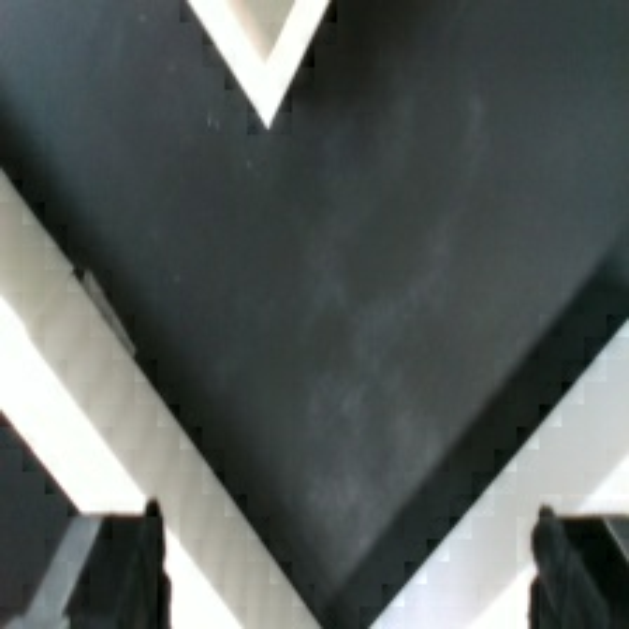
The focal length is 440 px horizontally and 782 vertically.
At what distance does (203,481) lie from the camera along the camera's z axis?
17.8 cm

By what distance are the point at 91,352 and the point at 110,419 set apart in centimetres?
1.6

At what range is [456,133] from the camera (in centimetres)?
15.1

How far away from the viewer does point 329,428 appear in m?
0.180

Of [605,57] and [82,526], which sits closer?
[82,526]

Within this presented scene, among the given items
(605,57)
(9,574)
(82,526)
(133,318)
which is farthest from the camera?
(9,574)

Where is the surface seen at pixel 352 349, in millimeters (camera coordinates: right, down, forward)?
(13, 9, 171)

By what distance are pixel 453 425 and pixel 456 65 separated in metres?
0.078

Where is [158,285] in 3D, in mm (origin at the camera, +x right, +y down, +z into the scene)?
(-60, -5, 167)

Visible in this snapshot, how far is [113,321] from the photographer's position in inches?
6.69

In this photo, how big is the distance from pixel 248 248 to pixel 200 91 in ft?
0.113

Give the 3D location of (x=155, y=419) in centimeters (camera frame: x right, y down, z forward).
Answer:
(-6.2, 2.4, 17.0)

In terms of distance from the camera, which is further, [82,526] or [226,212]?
[226,212]

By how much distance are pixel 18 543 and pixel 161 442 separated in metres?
0.086

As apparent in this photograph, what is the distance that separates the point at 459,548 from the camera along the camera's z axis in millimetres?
179

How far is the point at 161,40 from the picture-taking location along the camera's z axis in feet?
0.484

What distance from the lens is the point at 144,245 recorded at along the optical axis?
164 millimetres

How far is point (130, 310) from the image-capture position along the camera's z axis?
0.170 m

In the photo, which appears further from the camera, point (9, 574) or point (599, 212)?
point (9, 574)

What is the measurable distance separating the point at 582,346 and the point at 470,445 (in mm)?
46

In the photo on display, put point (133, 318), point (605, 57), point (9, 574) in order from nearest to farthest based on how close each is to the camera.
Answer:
1. point (605, 57)
2. point (133, 318)
3. point (9, 574)

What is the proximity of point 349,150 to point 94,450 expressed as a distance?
0.105 meters

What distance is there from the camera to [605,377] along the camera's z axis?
16.2 centimetres
